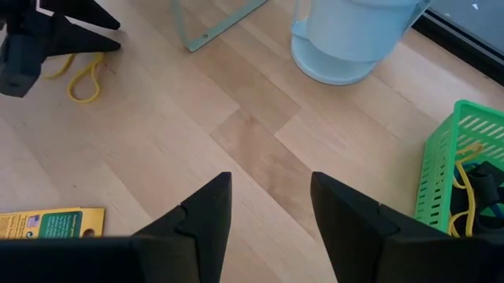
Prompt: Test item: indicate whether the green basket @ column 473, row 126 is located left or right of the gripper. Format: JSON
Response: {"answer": "right"}

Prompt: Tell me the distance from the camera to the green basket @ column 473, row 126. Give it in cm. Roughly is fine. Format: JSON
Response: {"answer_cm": 24}

